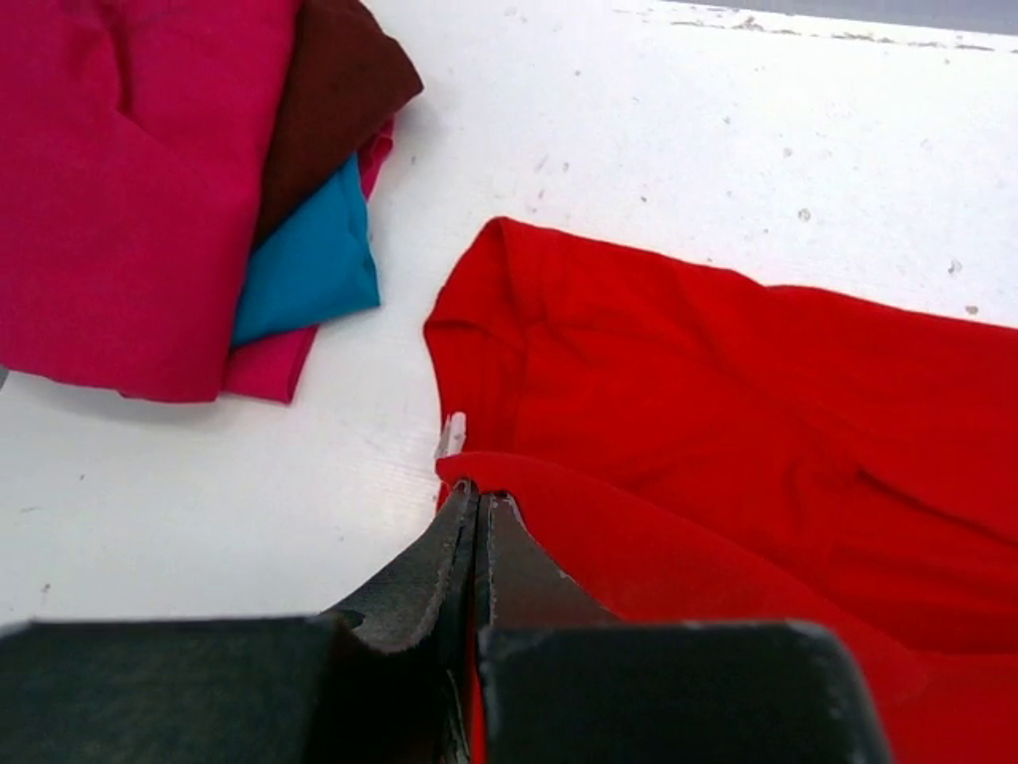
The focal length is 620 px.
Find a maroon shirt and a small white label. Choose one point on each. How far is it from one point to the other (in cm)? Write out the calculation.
Maroon shirt: pixel (326, 96), depth ≈ 35.2 cm
Small white label: pixel (452, 435), depth ≈ 31.4 cm
Gap across the image ≈ 20.5 cm
Depth gap = 35.2 - 31.4 = 3.8 cm
Straight-line distance = √(gap across the image² + depth gap²) = √(20.5² + 3.8²) = 20.8 cm
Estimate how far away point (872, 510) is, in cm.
31.9
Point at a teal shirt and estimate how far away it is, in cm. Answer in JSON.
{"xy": [310, 263], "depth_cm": 35.4}
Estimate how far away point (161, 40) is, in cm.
32.9
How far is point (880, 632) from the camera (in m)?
0.30
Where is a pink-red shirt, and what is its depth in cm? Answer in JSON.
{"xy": [128, 175], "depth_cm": 31.0}
